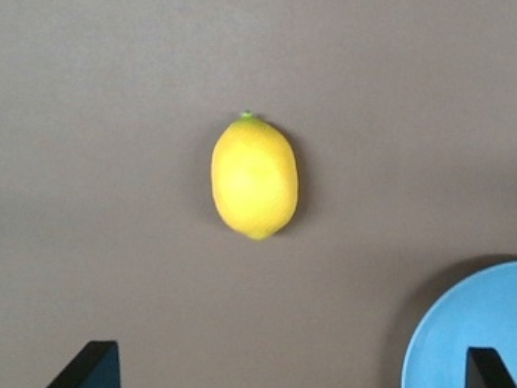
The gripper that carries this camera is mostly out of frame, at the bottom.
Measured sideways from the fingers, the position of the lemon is 4.2 cm to the left.
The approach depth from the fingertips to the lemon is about 23.9 cm.
